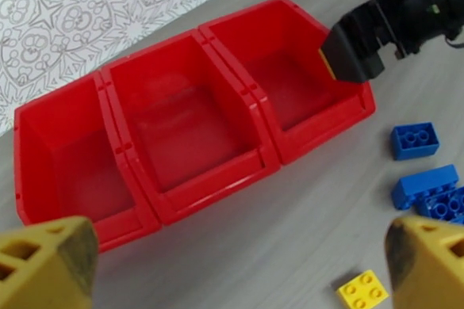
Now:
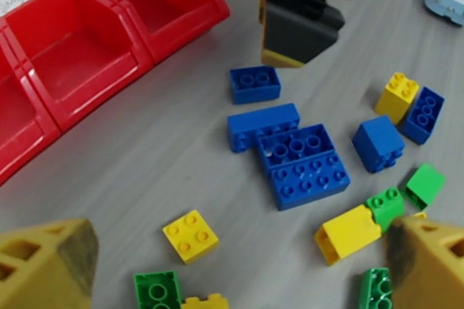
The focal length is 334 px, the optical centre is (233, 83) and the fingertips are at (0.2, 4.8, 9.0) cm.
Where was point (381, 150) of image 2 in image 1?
out of view
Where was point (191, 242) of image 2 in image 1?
[366, 299]
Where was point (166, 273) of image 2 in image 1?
out of view
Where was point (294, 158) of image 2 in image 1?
[452, 217]
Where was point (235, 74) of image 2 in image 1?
[400, 131]
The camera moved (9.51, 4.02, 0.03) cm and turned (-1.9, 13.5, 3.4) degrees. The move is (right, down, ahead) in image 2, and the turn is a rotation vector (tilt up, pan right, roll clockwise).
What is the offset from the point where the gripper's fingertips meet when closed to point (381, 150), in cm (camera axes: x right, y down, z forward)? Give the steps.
In image 1: out of view, so can't triangulate
Depth by eye ≈ 26.7 cm
Right of the camera ≈ 13.1 cm
Down from the camera ≈ 5.9 cm
Offset = (right, down, depth) − fingertips = (13.1, 5.9, 26.7) − (0.2, 4.8, 9.0) = (12.9, 1.1, 17.7) cm
Would the fingertips close on that exact spot? no
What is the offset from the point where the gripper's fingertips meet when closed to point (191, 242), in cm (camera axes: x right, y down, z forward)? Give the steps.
In image 1: (366, 299)
Lens distortion: too large to triangulate
Depth by eye ≈ 22.7 cm
Right of the camera ≈ -3.1 cm
Down from the camera ≈ 11.9 cm
Offset = (right, down, depth) − fingertips = (-3.1, 11.9, 22.7) − (0.2, 4.8, 9.0) = (-3.3, 7.1, 13.7) cm
Would the fingertips close on that exact spot? no
